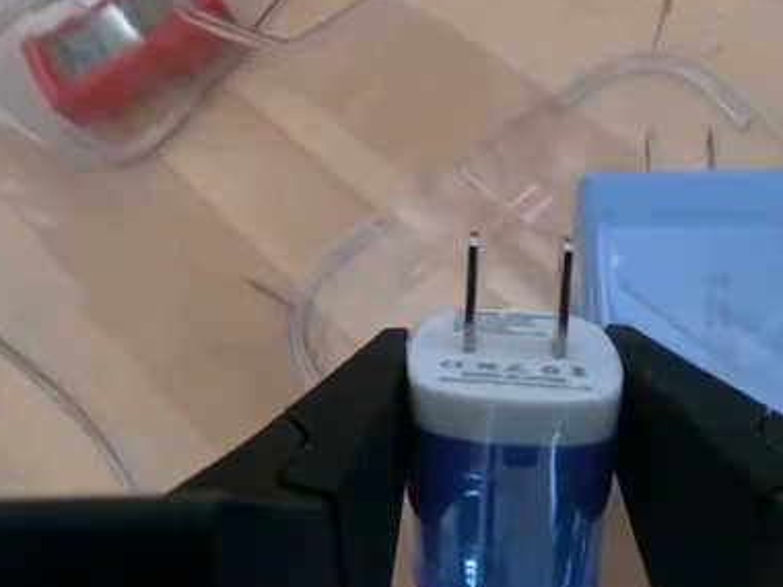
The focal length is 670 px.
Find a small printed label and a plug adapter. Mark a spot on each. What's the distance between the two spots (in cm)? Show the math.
Small printed label: pixel (507, 322), depth ≈ 10.6 cm
Plug adapter: pixel (512, 433), depth ≈ 8.7 cm
Difference in the image plane ≈ 1.2 cm
Depth difference = 10.6 − 8.7 = 1.9 cm
Distance = √(difference in the image plane² + depth difference²) = √(1.2² + 1.9²) = 2.2 cm
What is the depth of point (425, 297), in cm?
19.1
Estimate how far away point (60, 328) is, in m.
0.203
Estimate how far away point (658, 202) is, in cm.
13.3
